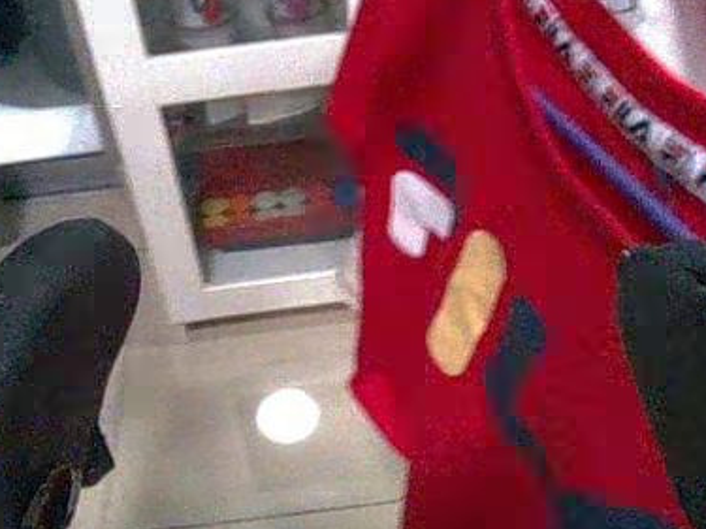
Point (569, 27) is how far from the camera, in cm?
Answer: Point (569, 27) sits about 24.3 cm away.
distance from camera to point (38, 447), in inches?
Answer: It's 2.8 in away.
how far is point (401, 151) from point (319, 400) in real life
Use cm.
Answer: Straight line: 72.8 cm.
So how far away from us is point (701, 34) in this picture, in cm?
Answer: Around 25.4 cm.
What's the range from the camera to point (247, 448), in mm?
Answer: Close to 1036 mm.
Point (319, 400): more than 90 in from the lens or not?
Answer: Nope.
